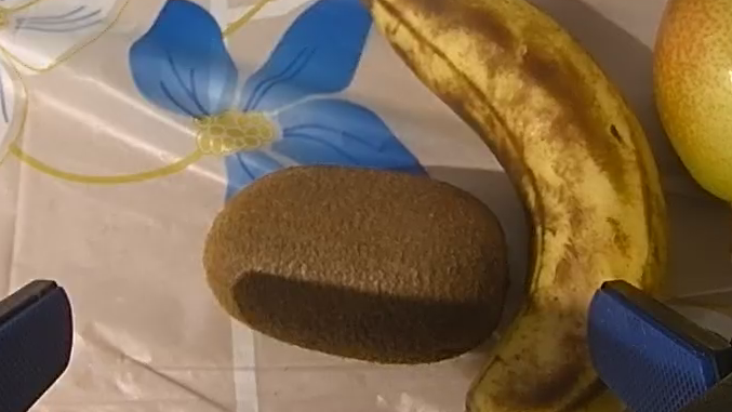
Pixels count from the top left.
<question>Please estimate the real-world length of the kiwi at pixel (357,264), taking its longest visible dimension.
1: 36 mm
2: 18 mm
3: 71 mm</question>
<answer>3</answer>
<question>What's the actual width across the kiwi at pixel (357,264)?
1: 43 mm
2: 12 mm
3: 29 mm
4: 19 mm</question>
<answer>1</answer>
